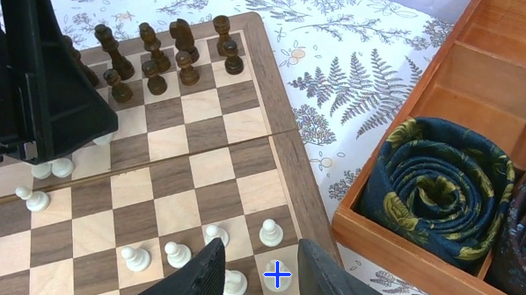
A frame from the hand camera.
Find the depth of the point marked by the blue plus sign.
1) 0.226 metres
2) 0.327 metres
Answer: 1
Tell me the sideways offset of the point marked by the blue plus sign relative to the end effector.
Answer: Right: 0.009 metres.
